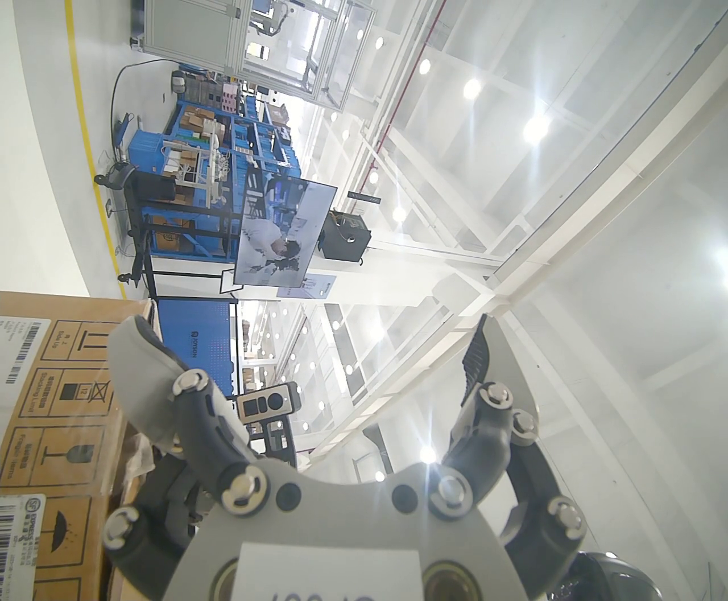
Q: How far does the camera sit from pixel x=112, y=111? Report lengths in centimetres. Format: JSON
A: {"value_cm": 195.4}
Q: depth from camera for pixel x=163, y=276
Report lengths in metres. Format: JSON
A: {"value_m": 3.526}
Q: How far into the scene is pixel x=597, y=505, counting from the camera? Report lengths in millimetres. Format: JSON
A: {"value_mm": 6122}
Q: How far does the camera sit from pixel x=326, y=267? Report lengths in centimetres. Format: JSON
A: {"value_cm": 428.1}
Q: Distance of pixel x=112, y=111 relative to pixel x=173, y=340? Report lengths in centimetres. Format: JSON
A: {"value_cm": 251.0}
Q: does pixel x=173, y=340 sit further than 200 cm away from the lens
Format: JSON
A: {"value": true}
